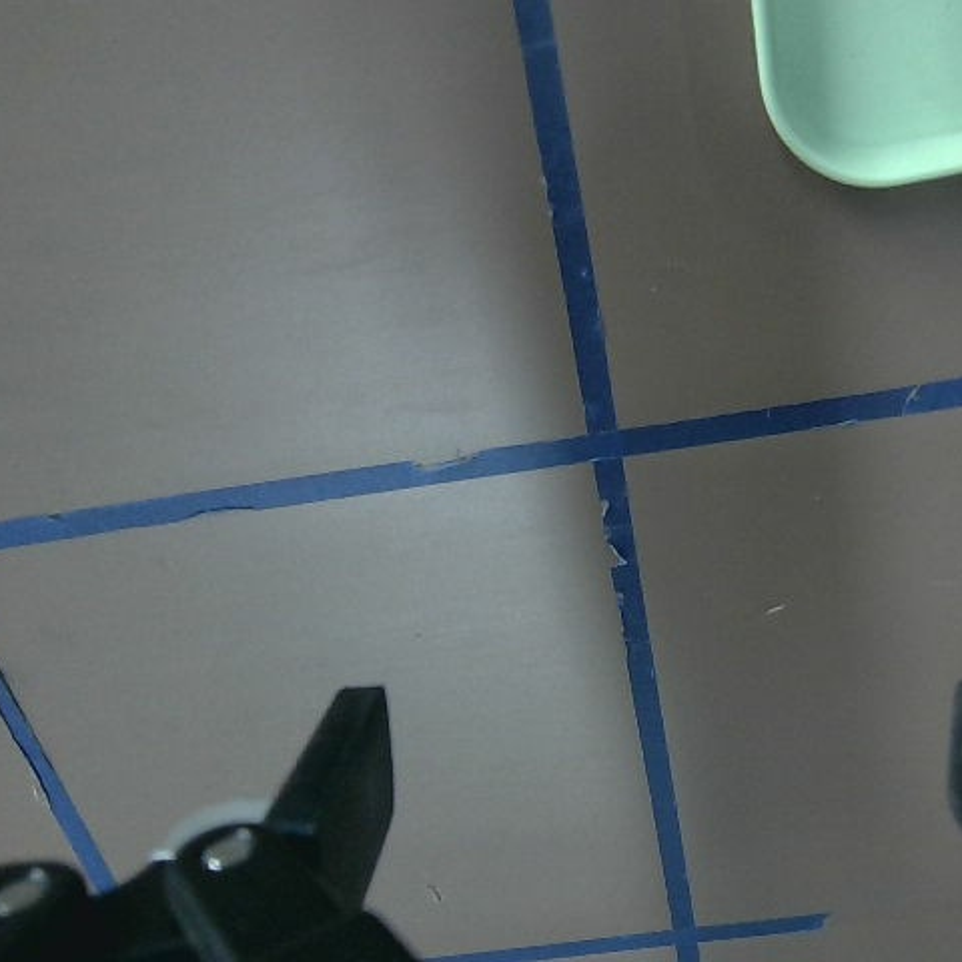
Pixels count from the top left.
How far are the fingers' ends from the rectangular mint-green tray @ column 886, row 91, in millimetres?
approximately 190mm

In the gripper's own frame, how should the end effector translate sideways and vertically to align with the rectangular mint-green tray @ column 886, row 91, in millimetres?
65mm to the right, 122mm up

